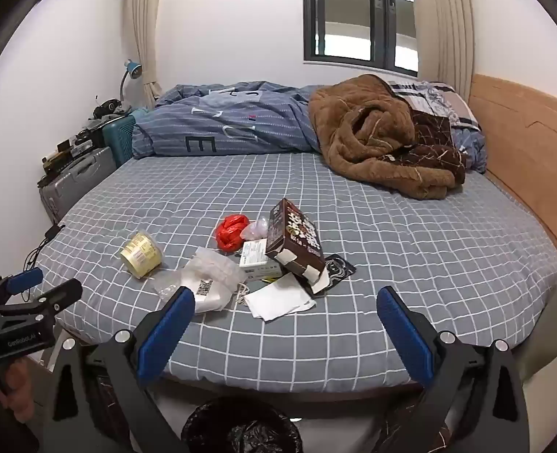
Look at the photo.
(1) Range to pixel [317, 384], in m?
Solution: 0.268 meters
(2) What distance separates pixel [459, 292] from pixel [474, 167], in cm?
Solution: 101.8 centimeters
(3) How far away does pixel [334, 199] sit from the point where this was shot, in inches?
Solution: 24.9 inches
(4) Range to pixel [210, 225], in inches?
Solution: 21.1 inches
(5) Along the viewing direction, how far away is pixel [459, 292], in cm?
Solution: 33.1 centimeters
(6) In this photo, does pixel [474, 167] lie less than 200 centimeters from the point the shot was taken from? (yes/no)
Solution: yes
